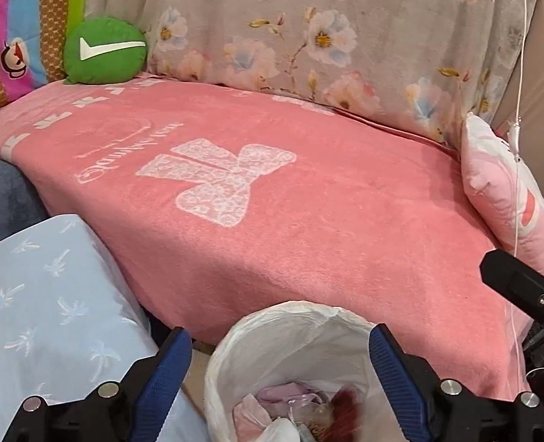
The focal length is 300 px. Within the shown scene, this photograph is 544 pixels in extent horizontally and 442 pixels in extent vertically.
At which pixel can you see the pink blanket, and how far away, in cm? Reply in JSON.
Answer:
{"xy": [275, 225], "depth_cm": 42.0}

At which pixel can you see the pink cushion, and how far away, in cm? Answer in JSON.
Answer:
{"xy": [501, 187], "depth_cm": 44.7}

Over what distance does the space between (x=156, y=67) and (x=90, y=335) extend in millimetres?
1068

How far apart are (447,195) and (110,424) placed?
68.7cm

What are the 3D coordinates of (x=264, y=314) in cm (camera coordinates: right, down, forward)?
(-0.9, 10.6, 32.3)

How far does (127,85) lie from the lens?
87.6 cm

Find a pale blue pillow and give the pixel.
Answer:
(10, 322)

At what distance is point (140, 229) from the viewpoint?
1.329ft

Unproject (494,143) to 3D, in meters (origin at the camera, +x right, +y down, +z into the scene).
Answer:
(0.522, -0.202, 0.540)

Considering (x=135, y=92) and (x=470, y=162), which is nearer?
(x=470, y=162)

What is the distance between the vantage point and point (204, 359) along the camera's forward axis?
1.678 ft

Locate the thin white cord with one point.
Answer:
(515, 129)

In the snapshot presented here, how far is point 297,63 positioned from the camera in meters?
0.824

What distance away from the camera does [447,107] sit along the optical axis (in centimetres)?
71.9

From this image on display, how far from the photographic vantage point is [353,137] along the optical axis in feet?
2.367

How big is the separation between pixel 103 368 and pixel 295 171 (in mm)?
443

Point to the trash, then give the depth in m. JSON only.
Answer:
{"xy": [299, 423], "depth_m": 0.377}

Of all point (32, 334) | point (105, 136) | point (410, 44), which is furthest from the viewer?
point (410, 44)

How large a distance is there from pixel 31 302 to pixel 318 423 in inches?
18.16

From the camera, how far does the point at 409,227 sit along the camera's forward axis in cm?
46.8

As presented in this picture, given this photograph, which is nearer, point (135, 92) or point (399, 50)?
point (399, 50)

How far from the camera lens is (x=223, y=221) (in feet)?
1.330
